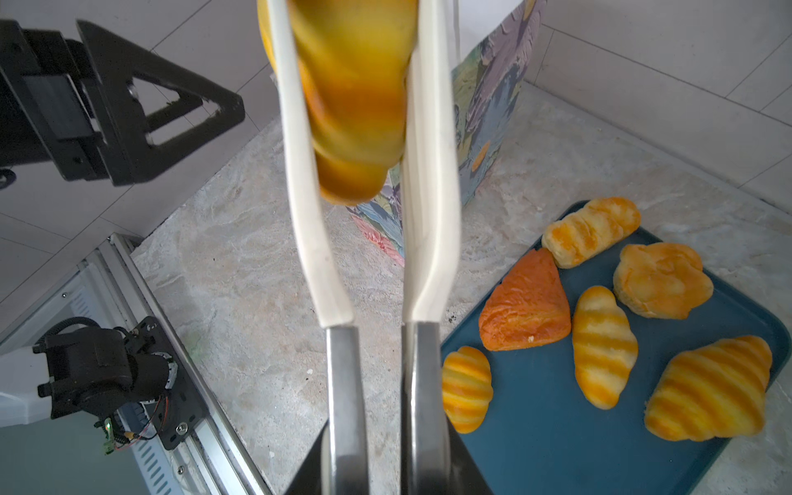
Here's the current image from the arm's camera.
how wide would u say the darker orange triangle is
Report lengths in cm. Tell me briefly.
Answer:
Approximately 10 cm.
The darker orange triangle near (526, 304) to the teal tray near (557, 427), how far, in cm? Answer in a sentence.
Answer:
They're about 14 cm apart.
